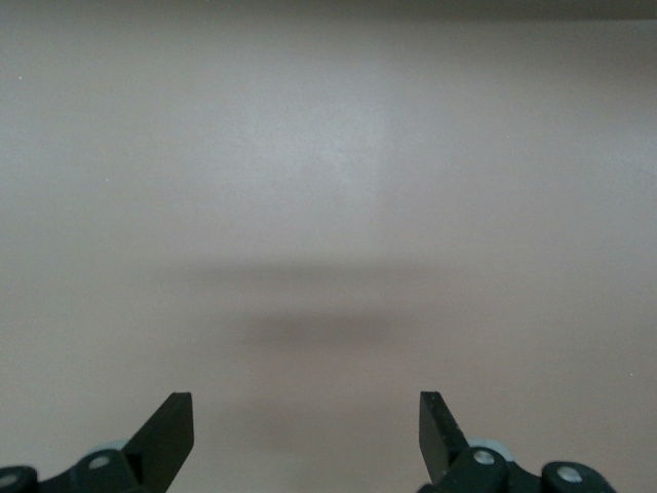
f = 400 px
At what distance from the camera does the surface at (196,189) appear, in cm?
Around 56.3 cm.
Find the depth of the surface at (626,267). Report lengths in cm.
I'd estimate 59.5 cm.
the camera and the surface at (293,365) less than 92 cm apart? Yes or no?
yes
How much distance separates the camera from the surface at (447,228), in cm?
I'd say 58.0 cm.
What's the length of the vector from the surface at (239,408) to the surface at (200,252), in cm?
approx 24.6 cm
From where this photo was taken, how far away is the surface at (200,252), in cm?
About 57.4 cm from the camera.
